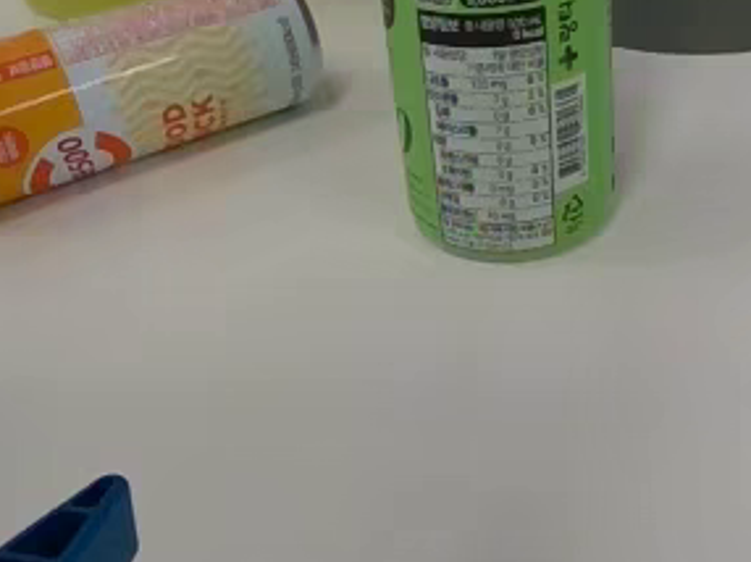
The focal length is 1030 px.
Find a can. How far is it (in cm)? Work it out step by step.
Pixel: (6, 122)
Edge pixels: (96, 16), (134, 158)
Apparent size = √((134 - 96)² + (158 - 16)²) = 147 px
Real size ≈ 5.0 cm
Depth = focal length · real size / apparent size = 1030 · 5.0 / 147 = 35.0 cm
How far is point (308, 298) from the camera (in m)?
0.29
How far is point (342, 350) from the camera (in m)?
0.27
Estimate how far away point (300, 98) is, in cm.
38.6
